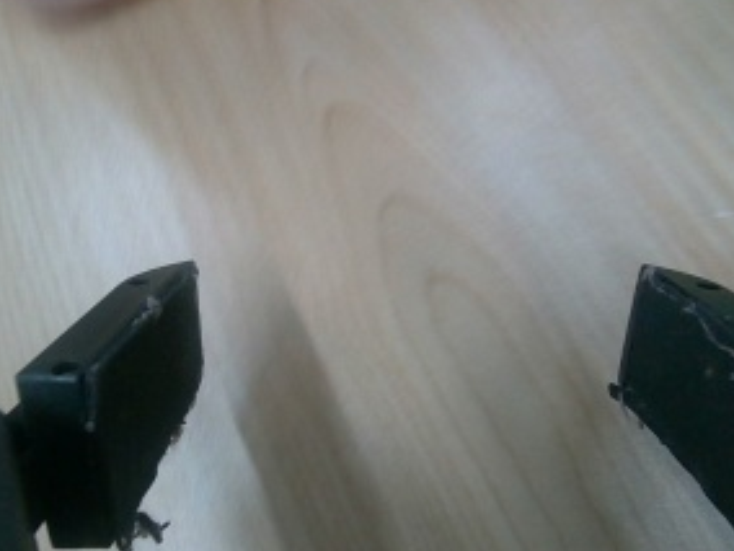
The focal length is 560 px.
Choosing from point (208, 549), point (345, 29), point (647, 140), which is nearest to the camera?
point (208, 549)

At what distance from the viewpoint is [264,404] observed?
0.388ft

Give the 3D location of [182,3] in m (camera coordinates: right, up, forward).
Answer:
(-0.055, 0.080, 0.163)

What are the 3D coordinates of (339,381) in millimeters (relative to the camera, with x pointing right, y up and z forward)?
(-6, -22, 119)

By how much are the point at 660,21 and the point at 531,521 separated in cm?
12.8

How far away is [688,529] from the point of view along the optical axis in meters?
0.104

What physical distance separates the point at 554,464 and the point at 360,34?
118 millimetres

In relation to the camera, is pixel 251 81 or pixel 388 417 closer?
pixel 388 417

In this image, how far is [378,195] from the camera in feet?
0.441

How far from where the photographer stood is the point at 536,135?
137 mm

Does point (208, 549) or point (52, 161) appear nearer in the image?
point (208, 549)

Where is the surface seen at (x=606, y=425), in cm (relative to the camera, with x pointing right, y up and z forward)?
(4.7, -3.0, 11.2)

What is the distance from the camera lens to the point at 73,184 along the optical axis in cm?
14.3

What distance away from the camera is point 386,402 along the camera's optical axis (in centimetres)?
11.7

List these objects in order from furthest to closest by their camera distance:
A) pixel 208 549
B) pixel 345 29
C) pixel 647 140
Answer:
pixel 345 29
pixel 647 140
pixel 208 549

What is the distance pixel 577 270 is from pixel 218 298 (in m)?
0.080

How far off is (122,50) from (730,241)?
164 millimetres

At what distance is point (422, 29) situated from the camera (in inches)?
5.99

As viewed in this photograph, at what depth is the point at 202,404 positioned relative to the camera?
119 mm

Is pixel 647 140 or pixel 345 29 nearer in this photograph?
pixel 647 140

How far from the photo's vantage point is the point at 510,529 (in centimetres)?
10.6

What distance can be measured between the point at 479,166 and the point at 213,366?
0.077 metres

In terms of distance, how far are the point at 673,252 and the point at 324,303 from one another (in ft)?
0.254
